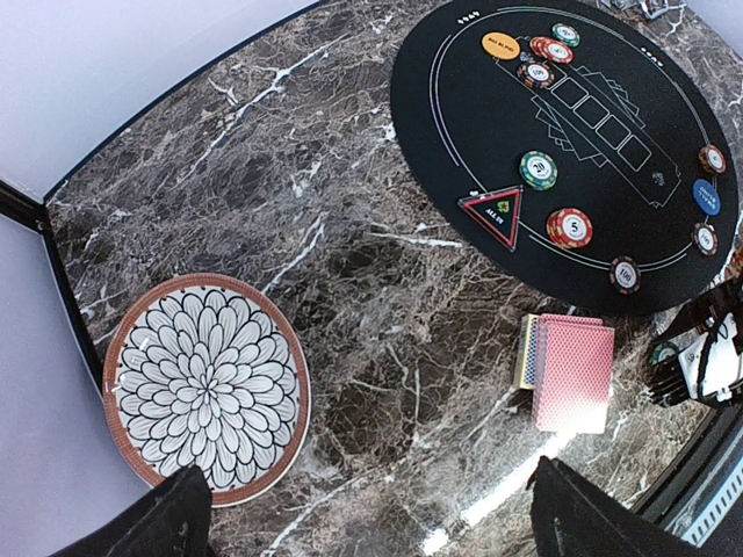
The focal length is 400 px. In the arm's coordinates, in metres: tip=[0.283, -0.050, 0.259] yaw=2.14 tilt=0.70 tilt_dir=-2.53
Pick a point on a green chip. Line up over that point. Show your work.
Green chip: at (538, 167)
Spot straight below the gripper: (381, 421)
Error right in the image: about 0.168 m
Error up in the image: about 0.235 m
Image right, in the arm's axes = (cos(yaw), sin(yaw)) = (cos(2.14), sin(2.14)) = (-0.539, 0.842)
Image up, in the arm's axes = (-sin(yaw), cos(yaw)) = (-0.842, -0.539)
Move = error right * image right + error up * image up = 0.168 * (-0.539, 0.842) + 0.235 * (-0.842, -0.539) = (-0.288, 0.015) m
New position = tip + move = (0.283, -0.050) + (-0.288, 0.015) = (-0.005, -0.035) m
Distance to move = sqrt((-0.288)^2 + 0.015^2) = 0.288 m
Already lined up (within 0.02 m)? 0.288 >= 0.02, so no
